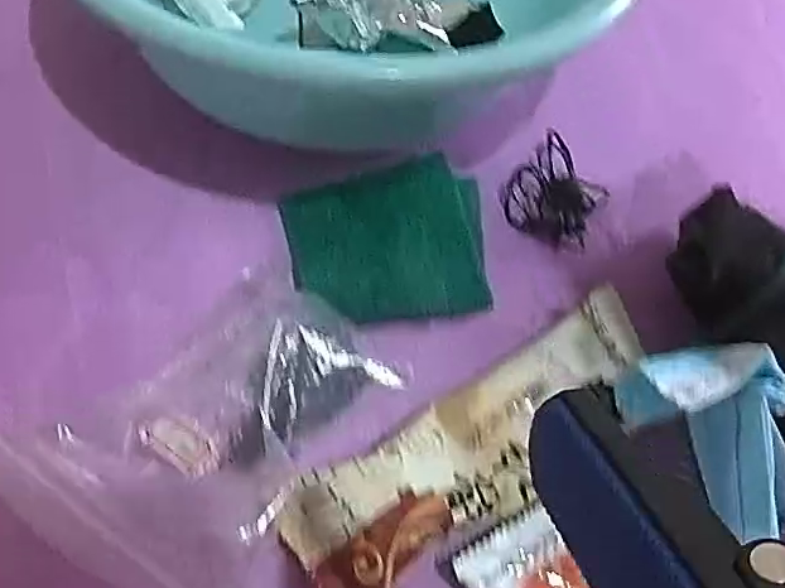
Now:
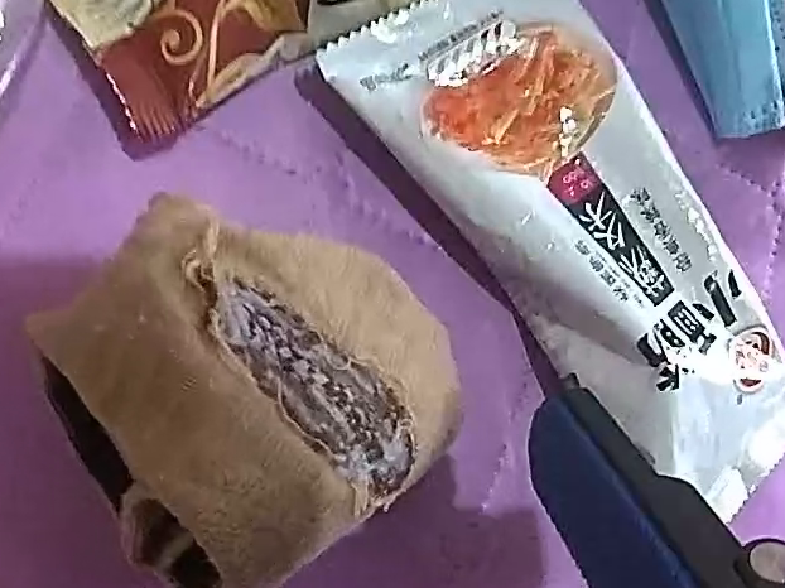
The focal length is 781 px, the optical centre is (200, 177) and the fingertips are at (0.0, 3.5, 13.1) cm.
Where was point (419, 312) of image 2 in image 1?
out of view
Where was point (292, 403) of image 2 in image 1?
out of view
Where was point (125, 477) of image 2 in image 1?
out of view
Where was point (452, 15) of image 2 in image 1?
[546, 518]
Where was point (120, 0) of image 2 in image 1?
[325, 530]
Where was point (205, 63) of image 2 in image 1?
[383, 580]
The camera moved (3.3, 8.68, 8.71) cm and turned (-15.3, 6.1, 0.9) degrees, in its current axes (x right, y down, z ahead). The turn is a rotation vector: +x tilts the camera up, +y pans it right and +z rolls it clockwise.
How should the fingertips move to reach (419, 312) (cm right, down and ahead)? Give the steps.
In image 1: out of view, so can't triangulate
Depth by eye ≈ 14.1 cm
Right of the camera ≈ 4.1 cm
Down from the camera ≈ 2.5 cm
From the fingertips = (right, down, depth) − fingertips = (4.1, 2.5, 14.1) − (0.0, 3.5, 13.1) = (4.1, -1.0, 1.0) cm
Between the fingers? maybe
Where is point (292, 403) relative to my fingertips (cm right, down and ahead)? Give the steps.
In image 1: out of view, so can't triangulate
Depth by eye ≈ 11.6 cm
Right of the camera = (x − centre x) × depth / focal length = (292 − 200) × 11.6 / 781 = 1.4 cm
Down from the camera = (y − centre y) × depth / focal length = (403 − 177) × 11.6 / 781 = 3.4 cm
From the fingertips = (right, down, depth) − fingertips = (1.4, 3.4, 11.6) − (0.0, 3.5, 13.1) = (1.4, -0.1, -1.5) cm
Between the fingers? yes
